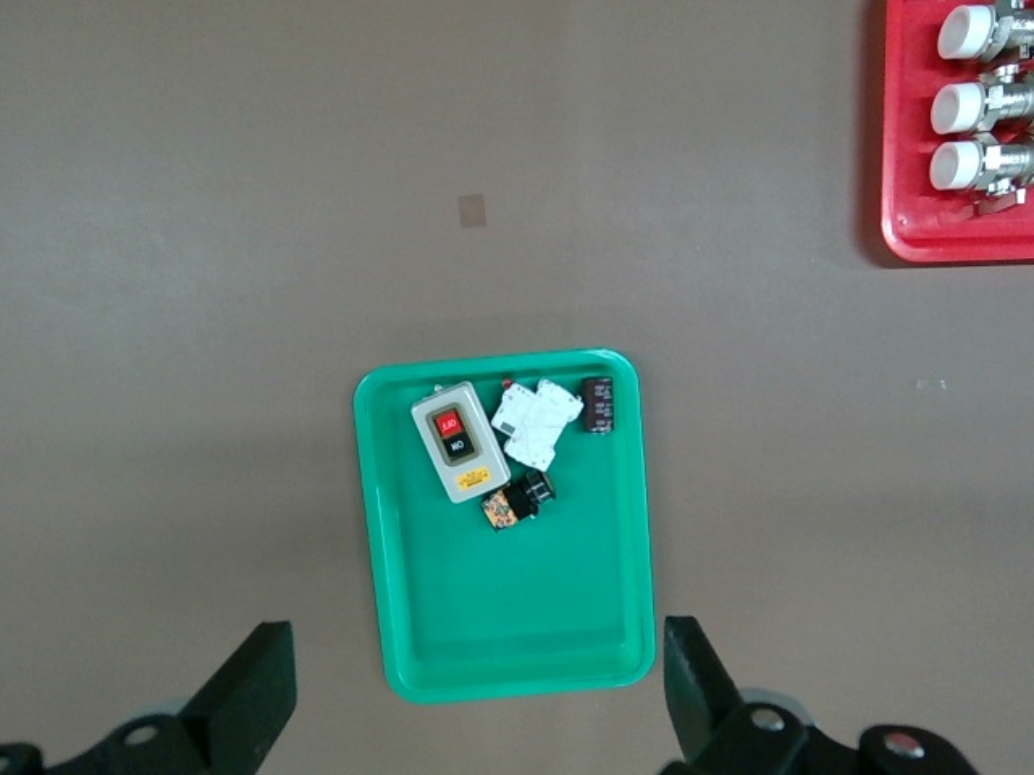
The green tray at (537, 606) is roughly 26.4 cm across.
